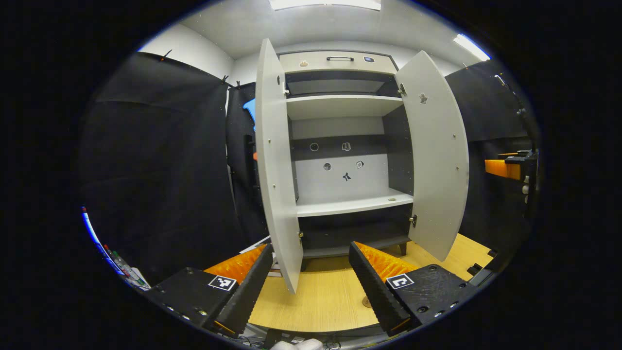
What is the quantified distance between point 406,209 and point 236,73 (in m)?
2.06

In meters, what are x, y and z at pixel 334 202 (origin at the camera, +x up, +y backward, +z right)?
(-0.116, -0.606, 0.094)

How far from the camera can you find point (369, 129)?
73.1 cm

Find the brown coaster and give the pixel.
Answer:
(366,302)

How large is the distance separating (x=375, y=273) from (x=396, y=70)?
78.2 centimetres

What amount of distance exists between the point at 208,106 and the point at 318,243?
3.478 feet

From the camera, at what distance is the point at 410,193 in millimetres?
533

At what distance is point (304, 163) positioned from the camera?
2.456ft

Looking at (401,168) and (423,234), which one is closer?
(423,234)

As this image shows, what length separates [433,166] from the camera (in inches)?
14.88

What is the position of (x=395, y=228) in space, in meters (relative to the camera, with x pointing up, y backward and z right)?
(-0.270, -0.606, 0.389)

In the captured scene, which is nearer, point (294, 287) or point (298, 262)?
point (294, 287)

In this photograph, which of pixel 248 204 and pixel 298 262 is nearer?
pixel 298 262

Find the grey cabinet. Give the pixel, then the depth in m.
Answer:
[349,160], 0.746 m

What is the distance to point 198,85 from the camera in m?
0.59

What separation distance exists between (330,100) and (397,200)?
1.595ft

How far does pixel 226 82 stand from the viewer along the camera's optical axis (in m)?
0.82

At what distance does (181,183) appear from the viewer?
58.7cm

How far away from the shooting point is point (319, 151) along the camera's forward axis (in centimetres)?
74.3
